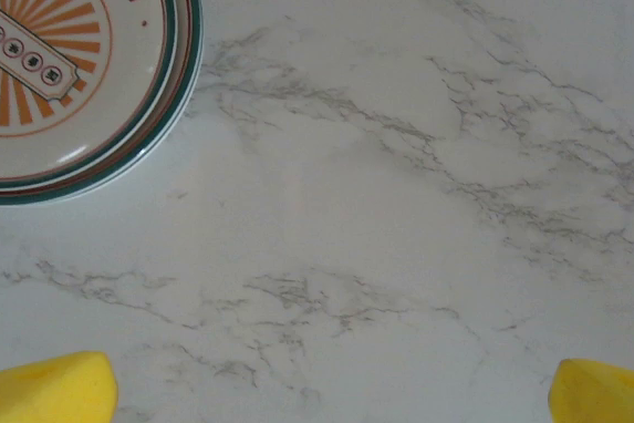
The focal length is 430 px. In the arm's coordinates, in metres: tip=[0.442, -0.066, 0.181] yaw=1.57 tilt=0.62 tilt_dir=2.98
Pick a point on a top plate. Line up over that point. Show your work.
Top plate: pixel (73, 58)
Spot straight below the gripper: (303, 319)
Offset right in the image ~ -0.133 m
Offset up in the image ~ 0.146 m
Image right, in the arm's axes = (cos(yaw), sin(yaw)) = (cos(1.57), sin(1.57)) = (0.001, 1.000)
Image up, in the arm's axes = (-sin(yaw), cos(yaw)) = (-1.000, 0.001)
Move = offset right * image right + offset up * image up = -0.133 * (0.001, 1.000) + 0.146 * (-1.000, 0.001) = (-0.146, -0.133) m
Goal = tip + move = (0.442, -0.066) + (-0.146, -0.133) = (0.296, -0.199) m
Length of the move = sqrt((-0.146)**2 + (-0.133)**2) = 0.197 m
Lined up to begin with (within 0.02 m)? 0.197 >= 0.02, so no
